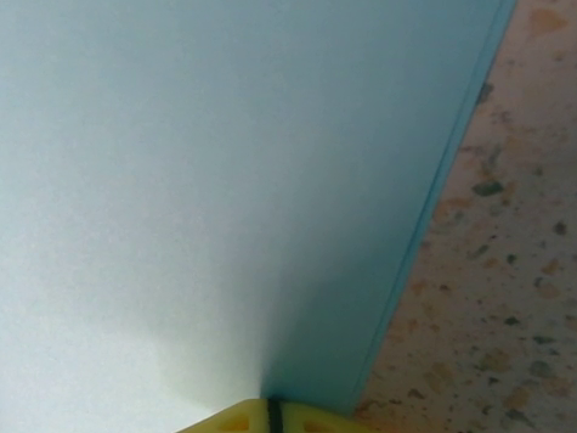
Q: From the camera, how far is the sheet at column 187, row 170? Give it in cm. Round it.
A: 8cm
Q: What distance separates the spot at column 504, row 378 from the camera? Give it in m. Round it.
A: 0.07m
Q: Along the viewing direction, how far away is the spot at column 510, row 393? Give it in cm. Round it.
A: 7cm
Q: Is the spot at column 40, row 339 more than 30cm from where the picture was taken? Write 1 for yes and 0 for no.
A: 0
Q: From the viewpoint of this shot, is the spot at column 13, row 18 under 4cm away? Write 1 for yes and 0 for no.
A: 0
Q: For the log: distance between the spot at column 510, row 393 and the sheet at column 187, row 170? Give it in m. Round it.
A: 0.06m
